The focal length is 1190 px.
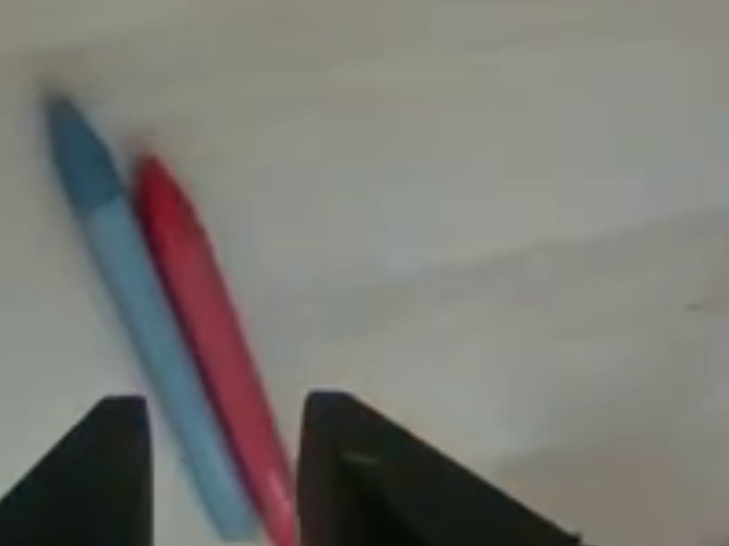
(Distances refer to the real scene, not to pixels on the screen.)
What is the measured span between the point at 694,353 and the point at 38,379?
0.124 m

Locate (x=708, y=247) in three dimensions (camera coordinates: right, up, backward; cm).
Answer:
(5.8, 0.5, -22.3)

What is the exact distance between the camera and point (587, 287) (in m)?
0.218

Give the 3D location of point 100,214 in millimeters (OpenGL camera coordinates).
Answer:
(-38, 8, -165)

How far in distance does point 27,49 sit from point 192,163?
0.102ft

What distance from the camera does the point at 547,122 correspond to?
19.2cm

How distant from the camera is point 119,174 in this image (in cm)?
16.4

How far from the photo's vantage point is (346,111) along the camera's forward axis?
0.578ft

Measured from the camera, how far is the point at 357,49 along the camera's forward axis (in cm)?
17.0

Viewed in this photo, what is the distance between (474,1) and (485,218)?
3.9 cm

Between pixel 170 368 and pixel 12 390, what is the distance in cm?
2.5

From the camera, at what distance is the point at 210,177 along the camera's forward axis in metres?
0.173

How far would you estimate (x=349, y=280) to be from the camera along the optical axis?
0.195 m

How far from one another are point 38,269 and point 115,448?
0.287 feet

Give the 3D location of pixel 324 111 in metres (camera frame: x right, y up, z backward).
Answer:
(-0.006, 0.023, -0.175)

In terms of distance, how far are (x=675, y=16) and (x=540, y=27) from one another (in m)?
0.022

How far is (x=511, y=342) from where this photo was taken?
0.718 feet

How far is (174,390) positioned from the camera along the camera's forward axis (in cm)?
19.0
